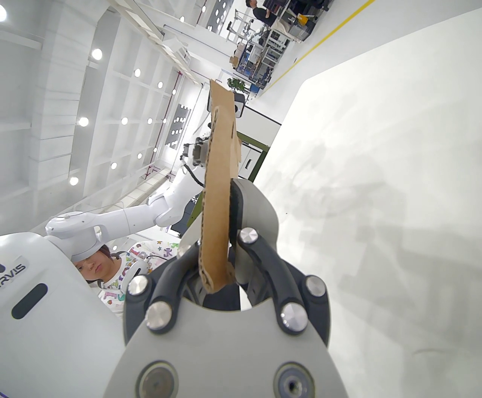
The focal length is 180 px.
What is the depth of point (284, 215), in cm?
40.3
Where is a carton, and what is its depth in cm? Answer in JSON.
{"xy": [218, 169], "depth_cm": 9.1}
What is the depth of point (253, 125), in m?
1.508
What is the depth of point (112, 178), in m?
5.578
